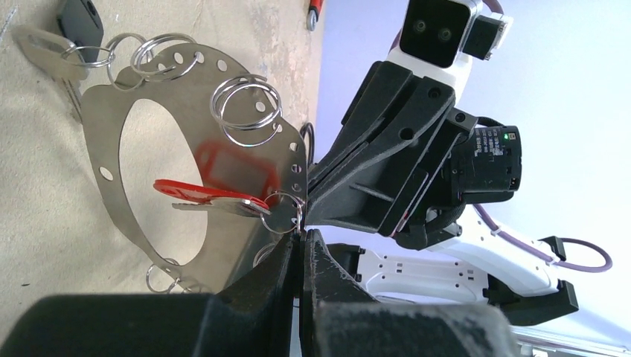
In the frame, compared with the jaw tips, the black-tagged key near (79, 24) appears higher.
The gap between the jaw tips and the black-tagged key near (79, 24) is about 5.9 inches.
